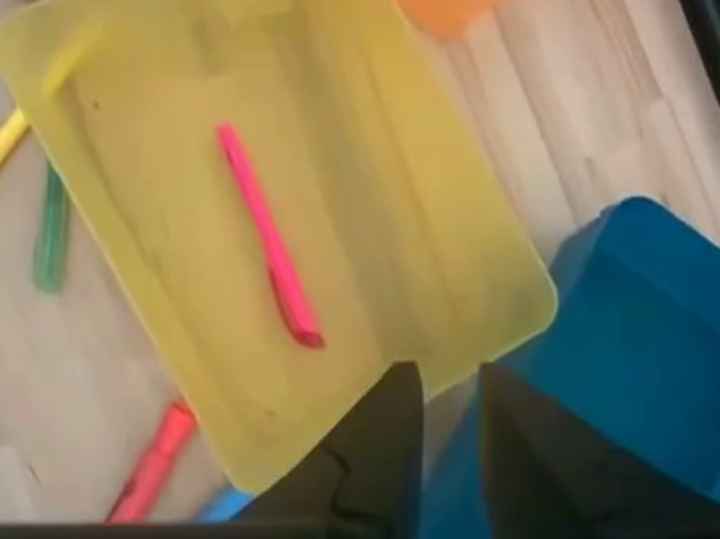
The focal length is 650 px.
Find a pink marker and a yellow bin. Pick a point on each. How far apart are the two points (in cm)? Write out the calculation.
Pink marker: at (289, 293), depth ≈ 36.4 cm
Yellow bin: at (245, 30), depth ≈ 38.1 cm
Difference across the image ≈ 15.8 cm
Depth difference = 38.1 - 36.4 = 1.7 cm
Distance = √(difference across the image² + depth difference²) = √(15.8² + 1.7²) = 15.9 cm
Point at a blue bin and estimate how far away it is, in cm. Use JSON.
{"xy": [683, 357], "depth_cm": 42.0}
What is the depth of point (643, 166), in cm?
42.5
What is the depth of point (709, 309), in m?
0.41
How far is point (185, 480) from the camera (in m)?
0.35
